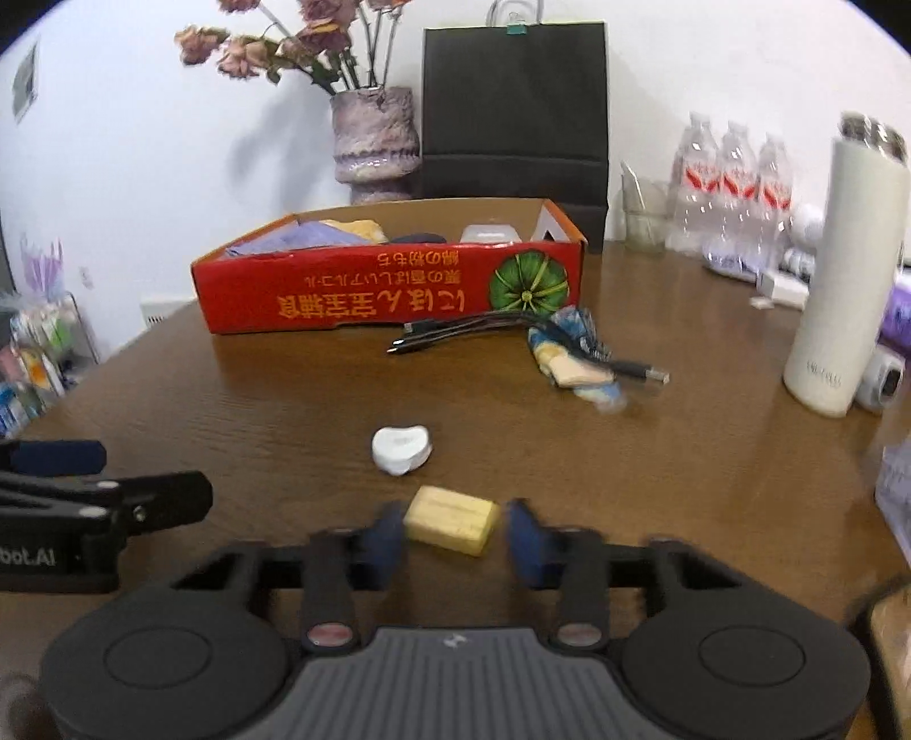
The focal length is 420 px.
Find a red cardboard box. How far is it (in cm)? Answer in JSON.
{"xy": [384, 283], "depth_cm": 30.0}
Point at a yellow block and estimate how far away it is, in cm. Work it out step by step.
Position in the image: (441, 517)
Endpoints: (443, 547), (457, 492)
Span in the image = sqrt((457 - 443)**2 + (547 - 492)**2) = 57 px
Actual span ~ 2.3 cm
Distance from the camera = focal length * actual span / span in the image = 420 * 2.3 / 57 = 16.9 cm
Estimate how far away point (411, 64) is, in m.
0.501
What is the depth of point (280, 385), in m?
0.268
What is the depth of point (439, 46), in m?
0.409
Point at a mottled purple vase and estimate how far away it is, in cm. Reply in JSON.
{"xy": [377, 147], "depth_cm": 50.1}
